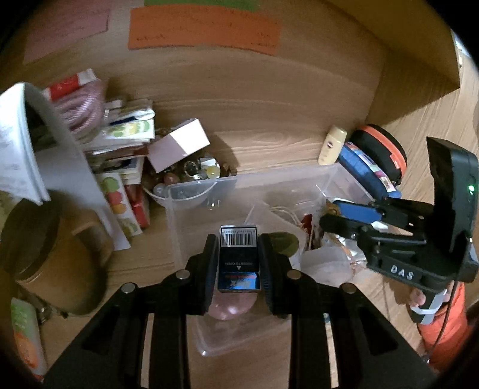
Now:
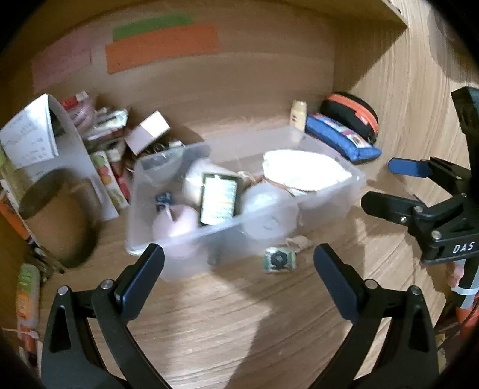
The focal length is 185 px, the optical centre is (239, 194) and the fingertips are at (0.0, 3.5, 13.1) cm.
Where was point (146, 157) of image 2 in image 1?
[177, 183]
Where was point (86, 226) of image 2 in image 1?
[94, 267]
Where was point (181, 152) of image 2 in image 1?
[216, 182]
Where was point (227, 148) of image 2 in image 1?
[268, 182]
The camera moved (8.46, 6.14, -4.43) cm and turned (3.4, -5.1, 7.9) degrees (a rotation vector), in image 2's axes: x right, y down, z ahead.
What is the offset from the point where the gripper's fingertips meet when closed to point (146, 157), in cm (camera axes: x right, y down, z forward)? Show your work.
Same point in image 1: (177, 183)
Lens distortion: too large to triangulate
Estimated depth ~ 23.4 cm
Right of the camera ~ -13.0 cm
Down from the camera ~ -5.2 cm
Offset = (right, down, depth) - fingertips = (-13.0, -5.2, 23.4) - (0.0, 3.5, 13.1) = (-13.0, -8.7, 10.3) cm
Between the fingers? no
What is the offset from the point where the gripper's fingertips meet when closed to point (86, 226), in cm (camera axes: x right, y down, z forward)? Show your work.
Same point in image 1: (94, 267)
Lens distortion: too large to triangulate
Estimated depth ~ 18.8 cm
Right of the camera ~ -21.2 cm
Down from the camera ~ 4.5 cm
Offset = (right, down, depth) - fingertips = (-21.2, 4.5, 18.8) - (0.0, 3.5, 13.1) = (-21.2, 1.0, 5.7) cm
Between the fingers? no
